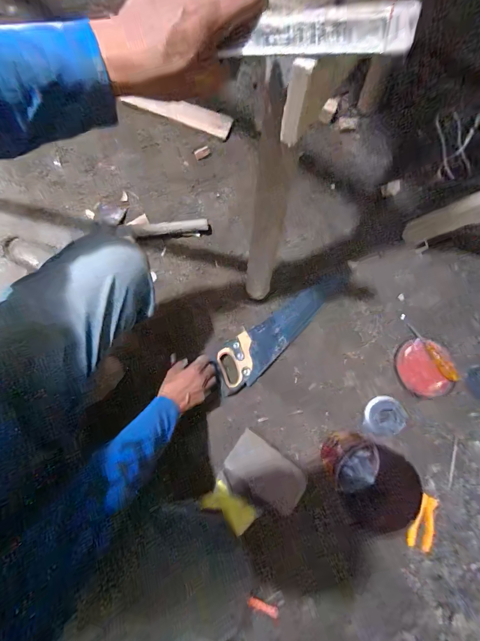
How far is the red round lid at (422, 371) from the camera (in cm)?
71.5
